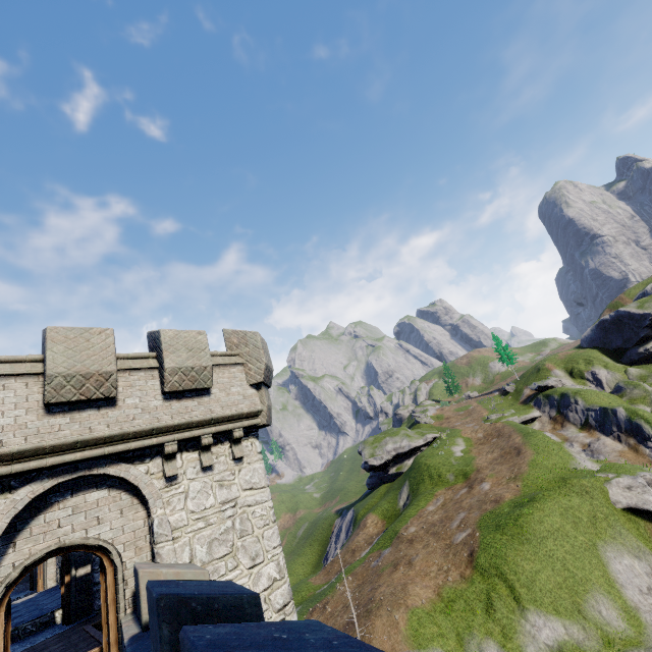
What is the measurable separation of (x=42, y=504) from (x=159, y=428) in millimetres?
2682

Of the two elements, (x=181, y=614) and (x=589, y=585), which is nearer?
(x=181, y=614)

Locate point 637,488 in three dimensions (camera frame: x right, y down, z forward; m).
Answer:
(22.87, 11.94, 23.95)

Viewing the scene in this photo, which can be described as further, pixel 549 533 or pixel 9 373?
pixel 549 533

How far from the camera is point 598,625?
19.1m

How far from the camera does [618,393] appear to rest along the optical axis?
46469mm

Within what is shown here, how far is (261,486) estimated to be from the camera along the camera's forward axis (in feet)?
33.6

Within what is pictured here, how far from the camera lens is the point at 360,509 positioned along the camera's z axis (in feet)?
162

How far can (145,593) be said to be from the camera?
609 centimetres

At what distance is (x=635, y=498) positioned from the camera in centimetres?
2366

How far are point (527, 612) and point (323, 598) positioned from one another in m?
17.0

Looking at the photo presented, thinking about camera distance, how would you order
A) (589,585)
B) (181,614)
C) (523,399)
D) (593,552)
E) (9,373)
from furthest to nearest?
(523,399), (593,552), (589,585), (9,373), (181,614)

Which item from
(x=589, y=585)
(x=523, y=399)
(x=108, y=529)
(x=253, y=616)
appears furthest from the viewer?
(x=523, y=399)

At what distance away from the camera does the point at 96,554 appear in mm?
7566

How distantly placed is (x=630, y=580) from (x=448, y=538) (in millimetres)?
11402

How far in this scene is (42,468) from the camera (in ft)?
22.9

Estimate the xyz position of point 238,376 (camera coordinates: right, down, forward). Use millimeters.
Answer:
(-2924, 1693, 10945)

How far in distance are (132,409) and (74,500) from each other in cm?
227

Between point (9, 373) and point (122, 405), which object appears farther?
point (122, 405)

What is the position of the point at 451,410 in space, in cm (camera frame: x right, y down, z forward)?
(2516, 1681, 6519)

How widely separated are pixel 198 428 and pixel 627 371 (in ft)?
211

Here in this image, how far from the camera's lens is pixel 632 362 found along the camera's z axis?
5281 centimetres

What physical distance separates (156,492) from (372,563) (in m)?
29.3
